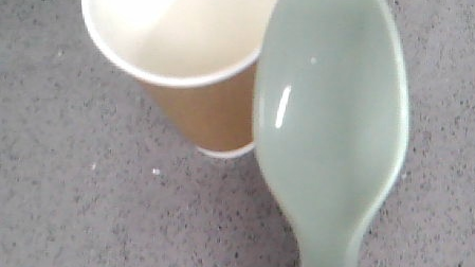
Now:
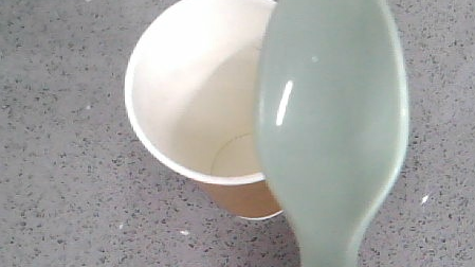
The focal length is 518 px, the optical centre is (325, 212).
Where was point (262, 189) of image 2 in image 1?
[219, 100]
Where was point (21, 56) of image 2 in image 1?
out of view
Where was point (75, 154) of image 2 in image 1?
[47, 98]
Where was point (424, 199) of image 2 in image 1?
hidden
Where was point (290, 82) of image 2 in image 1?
moved
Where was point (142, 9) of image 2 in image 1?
out of view
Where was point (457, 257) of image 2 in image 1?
[422, 189]
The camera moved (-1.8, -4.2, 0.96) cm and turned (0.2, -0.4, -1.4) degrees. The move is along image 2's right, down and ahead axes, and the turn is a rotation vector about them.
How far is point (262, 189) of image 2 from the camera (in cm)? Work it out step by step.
In image 1: (219, 100)
Lens distortion: small
Corrected for the turn = (219, 100) rotated by (-0.2, 0.4, 1.4) degrees = (226, 100)
Disparity in y = 100 − 189 = -89 px
Pixels from centre = 100 − 212 = -112 px
Depth = (focal length × move down − pixels from centre × move ahead) / disparity = (518 × (-4.2) − (-112) × 0.96) / (-89) = (-2175.6 − (-107.52)) / (-89) = -2068.08 / (-89) = 23.2 cm
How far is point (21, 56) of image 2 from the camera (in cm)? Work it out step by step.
In image 1: out of view, so can't triangulate
Depth ≈ 36.4 cm
